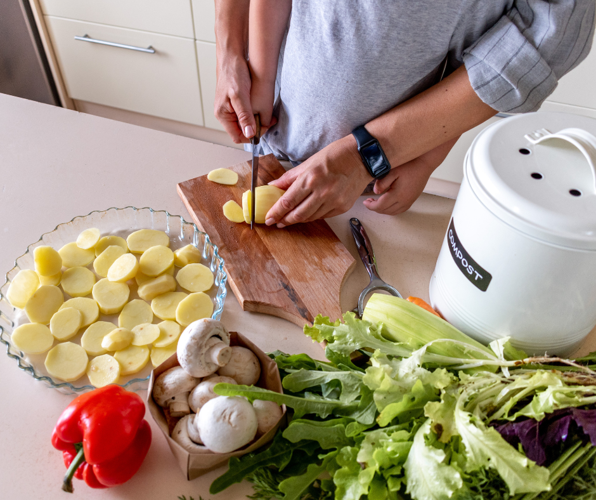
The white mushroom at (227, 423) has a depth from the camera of 61.8 cm.
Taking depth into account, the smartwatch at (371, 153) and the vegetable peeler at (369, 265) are 16.2 cm apart.
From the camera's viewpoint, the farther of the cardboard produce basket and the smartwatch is the smartwatch.
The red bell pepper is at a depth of 63.6 cm.
